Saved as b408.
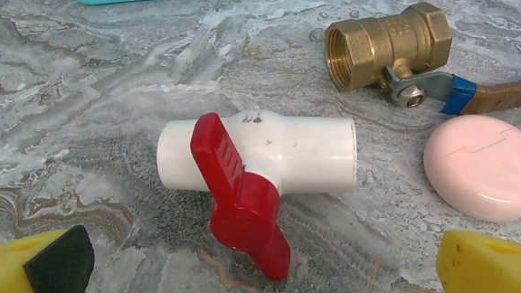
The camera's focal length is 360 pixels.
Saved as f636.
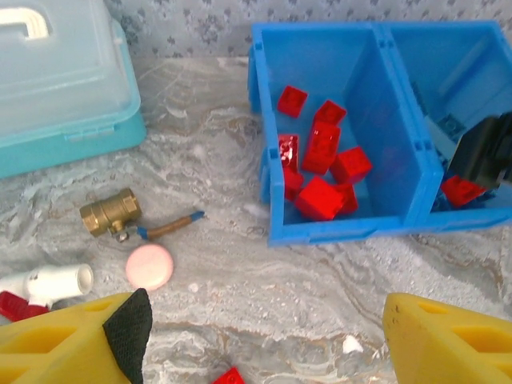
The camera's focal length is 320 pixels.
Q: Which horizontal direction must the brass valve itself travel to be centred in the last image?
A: right
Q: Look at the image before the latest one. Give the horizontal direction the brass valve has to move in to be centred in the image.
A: left
